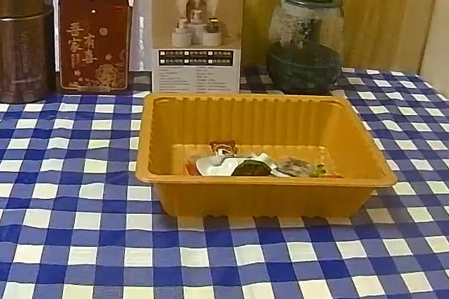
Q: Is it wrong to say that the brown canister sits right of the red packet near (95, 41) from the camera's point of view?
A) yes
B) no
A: A)
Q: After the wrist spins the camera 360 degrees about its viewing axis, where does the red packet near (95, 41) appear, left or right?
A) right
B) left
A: B)
